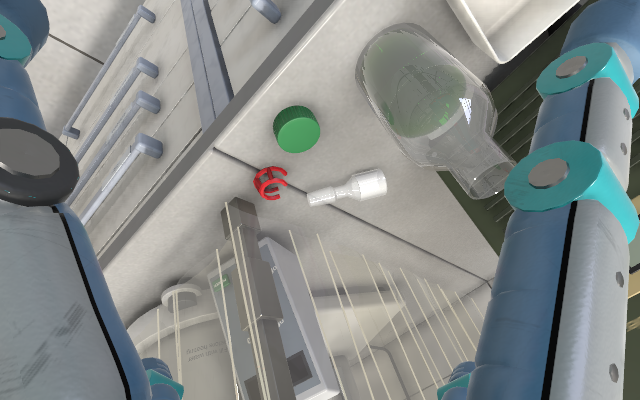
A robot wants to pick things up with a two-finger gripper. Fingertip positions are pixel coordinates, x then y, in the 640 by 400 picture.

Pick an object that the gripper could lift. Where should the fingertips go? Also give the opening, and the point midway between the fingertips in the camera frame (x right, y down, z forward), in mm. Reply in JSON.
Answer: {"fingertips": [[333, 190], [394, 165]], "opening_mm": 87, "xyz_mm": [58, -29, 494]}

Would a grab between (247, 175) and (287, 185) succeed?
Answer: Yes

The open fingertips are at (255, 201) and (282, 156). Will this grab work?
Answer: No

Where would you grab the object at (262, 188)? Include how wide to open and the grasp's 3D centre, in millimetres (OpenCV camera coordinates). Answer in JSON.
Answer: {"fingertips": [[244, 174], [289, 186]], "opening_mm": 61, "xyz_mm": [-62, -23, 449]}

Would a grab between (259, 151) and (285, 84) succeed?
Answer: No

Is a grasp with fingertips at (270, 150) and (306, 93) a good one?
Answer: Yes

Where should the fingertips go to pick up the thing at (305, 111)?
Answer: [[265, 138], [324, 113]]

